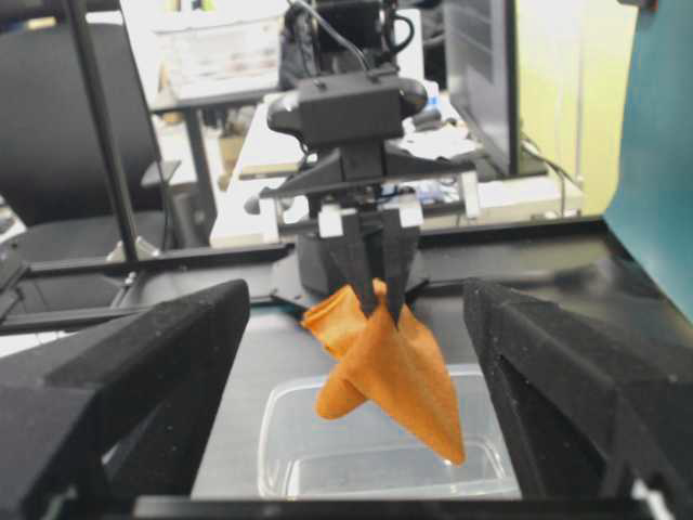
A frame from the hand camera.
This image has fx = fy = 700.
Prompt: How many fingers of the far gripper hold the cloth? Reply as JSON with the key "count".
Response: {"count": 2}

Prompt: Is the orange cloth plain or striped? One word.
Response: Plain

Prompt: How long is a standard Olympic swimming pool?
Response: A standard Olympic swimming pool is 50 metres long.

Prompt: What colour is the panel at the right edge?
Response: Teal blue

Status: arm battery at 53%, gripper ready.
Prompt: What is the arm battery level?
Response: The arm battery is at 53%.

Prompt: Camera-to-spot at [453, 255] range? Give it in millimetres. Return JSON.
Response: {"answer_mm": 849}

